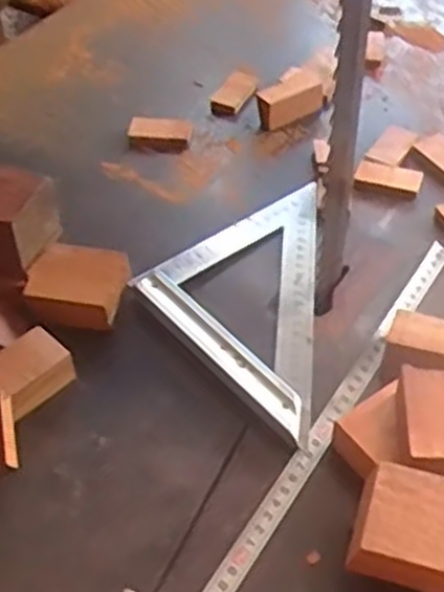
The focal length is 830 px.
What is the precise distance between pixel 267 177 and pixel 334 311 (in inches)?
6.19

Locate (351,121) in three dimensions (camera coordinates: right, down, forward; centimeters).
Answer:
(8.0, -10.8, 50.7)

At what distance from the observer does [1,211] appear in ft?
1.868

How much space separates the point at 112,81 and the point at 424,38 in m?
0.327

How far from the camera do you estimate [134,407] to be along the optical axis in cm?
55.5

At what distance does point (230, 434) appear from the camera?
53.4 centimetres

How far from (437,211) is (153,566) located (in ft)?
1.189

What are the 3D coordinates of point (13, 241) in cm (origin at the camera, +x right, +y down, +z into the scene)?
(-14.2, -3.7, 56.8)

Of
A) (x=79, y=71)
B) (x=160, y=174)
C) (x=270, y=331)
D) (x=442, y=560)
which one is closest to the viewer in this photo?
(x=442, y=560)

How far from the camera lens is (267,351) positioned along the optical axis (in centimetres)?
57.3

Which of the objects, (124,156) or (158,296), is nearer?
(158,296)

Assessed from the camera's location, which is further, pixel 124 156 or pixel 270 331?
pixel 124 156

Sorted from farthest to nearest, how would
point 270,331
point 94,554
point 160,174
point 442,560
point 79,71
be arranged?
point 79,71
point 160,174
point 270,331
point 94,554
point 442,560

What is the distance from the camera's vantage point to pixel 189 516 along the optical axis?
1.634ft

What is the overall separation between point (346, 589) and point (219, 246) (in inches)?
11.28

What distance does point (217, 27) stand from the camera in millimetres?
910

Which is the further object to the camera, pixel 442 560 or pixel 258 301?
pixel 258 301

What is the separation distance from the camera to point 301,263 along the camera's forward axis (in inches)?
25.05

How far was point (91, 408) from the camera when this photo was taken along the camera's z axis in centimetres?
55.9

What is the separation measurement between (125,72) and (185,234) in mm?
271

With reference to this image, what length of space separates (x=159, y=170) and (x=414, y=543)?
15.86 inches

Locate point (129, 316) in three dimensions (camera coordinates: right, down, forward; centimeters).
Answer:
(-6.7, 1.5, 60.3)

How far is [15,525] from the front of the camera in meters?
0.492
